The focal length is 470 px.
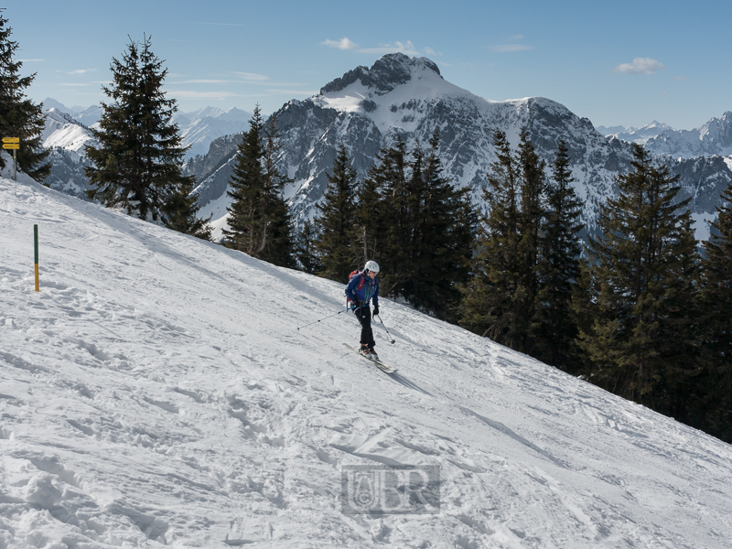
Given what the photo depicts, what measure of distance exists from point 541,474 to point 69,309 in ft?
26.1

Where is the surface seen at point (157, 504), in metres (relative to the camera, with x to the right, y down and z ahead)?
(-1.73, 1.92, 4.00)

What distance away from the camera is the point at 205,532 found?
3.86m

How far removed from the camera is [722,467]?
9.66 meters

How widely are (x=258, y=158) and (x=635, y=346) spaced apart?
28.4 meters

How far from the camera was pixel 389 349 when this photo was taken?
11.9 meters

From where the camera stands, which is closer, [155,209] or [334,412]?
[334,412]

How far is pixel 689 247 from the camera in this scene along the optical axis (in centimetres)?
2118

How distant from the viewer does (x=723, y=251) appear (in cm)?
2351

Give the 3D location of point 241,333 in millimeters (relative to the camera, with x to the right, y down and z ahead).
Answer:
(-2514, 1194, 9634)

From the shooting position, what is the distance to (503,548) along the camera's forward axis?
15.3 ft

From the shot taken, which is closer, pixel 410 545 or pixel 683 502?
pixel 410 545

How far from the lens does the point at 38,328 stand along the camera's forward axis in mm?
7047

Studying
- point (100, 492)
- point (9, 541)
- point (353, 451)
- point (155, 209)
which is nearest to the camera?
point (9, 541)

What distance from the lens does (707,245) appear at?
23.8m

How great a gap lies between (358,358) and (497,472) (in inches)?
180

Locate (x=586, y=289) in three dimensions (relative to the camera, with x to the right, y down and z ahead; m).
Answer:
(11.90, 0.81, 24.57)

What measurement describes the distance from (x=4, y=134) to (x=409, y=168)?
23.2 m

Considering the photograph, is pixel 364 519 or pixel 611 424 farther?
pixel 611 424

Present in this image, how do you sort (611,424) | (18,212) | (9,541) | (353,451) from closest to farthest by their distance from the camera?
(9,541), (353,451), (611,424), (18,212)

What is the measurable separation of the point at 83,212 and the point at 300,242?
31370mm

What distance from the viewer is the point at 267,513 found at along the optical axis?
4.28 m

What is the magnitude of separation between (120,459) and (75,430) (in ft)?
2.18
